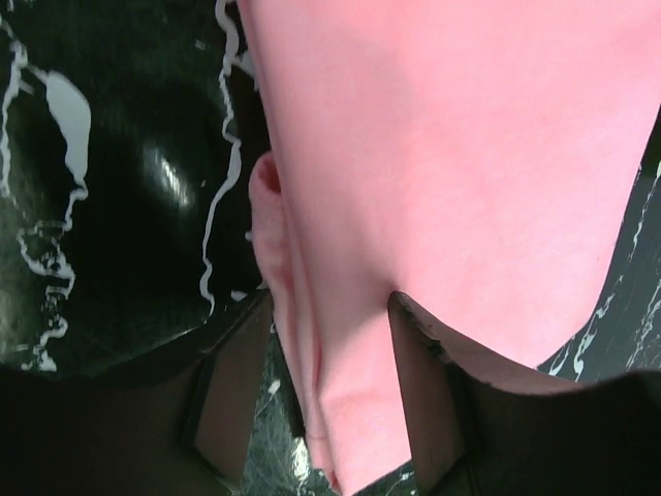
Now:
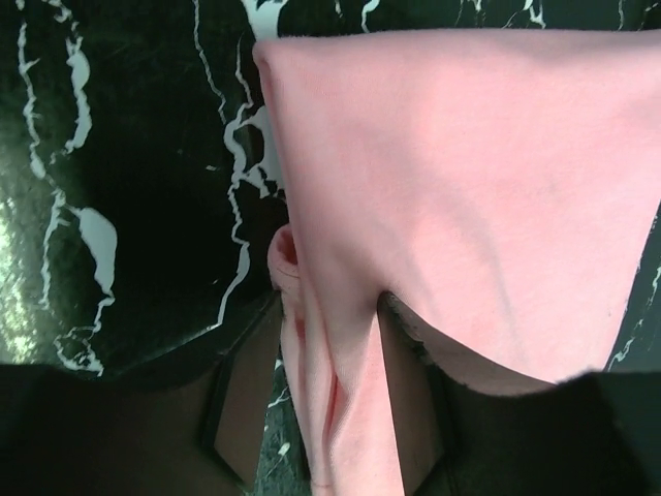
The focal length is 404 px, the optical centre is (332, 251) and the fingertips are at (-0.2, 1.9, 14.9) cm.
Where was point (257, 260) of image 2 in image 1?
[249, 164]
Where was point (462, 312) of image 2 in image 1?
[456, 251]
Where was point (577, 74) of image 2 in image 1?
out of view
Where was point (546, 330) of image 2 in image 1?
[540, 269]
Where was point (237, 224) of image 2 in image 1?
[228, 118]
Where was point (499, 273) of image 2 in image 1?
[492, 210]
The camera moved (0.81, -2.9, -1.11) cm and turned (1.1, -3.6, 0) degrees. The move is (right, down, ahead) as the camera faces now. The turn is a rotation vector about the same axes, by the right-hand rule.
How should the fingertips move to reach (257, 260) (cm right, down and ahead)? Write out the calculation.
In image 1: (249, 164)
Lens distortion: small
Corrected for the turn = (249, 164) rotated by (-1.1, 3.6, 0) degrees = (275, 173)
Disparity in y = 173 − 260 = -87 px
Pixels from centre = 173 − 251 = -78 px
Depth = (focal length × move down − pixels from centre × move ahead) ÷ disparity = (404 × (-2.9) − (-78) × (-1.11)) ÷ (-87) = (-1171.6 − 86.58) ÷ (-87) = -1258.18 ÷ (-87) = 14.5 cm
Right of the camera = (x − centre x) × depth ÷ focal length = (257 − 332) × 14.5 ÷ 404 = -2.7 cm
Down from the camera = (y − centre y) × depth ÷ focal length = (260 − 251) × 14.5 ÷ 404 = 0.3 cm
Offset = (right, down, depth) − fingertips = (-2.7, 0.3, 14.5) − (-0.2, 1.9, 14.9) = (-2.5, -1.6, -0.4) cm
Would closing now pinch that exact spot? maybe
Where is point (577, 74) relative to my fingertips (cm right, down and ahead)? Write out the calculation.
In image 1: out of view, so can't triangulate
Depth by eye ≈ 16.6 cm
Right of the camera ≈ 10.2 cm
Down from the camera ≈ -7.4 cm
Offset = (right, down, depth) − fingertips = (10.2, -7.4, 16.6) − (-0.2, 1.9, 14.9) = (10.4, -9.3, 1.7) cm
Would closing now pinch that exact spot? no
